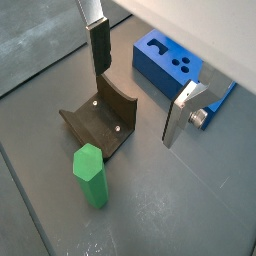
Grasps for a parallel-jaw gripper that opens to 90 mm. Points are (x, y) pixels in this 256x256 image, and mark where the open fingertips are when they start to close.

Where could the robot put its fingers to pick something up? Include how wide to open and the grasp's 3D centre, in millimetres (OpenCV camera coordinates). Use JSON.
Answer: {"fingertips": [[70, 187], [111, 162]], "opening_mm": 62, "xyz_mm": [-48, 50, 224]}

